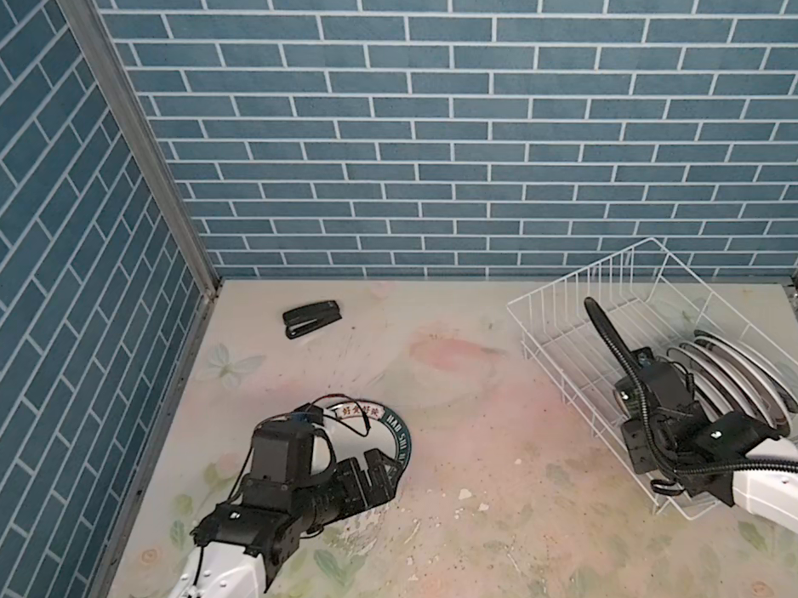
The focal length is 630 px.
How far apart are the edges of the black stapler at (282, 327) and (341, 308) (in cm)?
11.0
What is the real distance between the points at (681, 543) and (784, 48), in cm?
73.8
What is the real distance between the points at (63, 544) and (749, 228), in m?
1.215
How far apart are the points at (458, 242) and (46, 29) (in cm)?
68.7
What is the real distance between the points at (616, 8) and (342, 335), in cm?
69.0
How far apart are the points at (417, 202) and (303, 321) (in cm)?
29.9
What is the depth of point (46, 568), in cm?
80.5
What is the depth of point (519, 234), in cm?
118.9
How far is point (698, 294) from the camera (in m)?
1.098
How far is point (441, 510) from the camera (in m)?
0.933
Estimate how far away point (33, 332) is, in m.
0.782
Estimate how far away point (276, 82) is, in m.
0.952
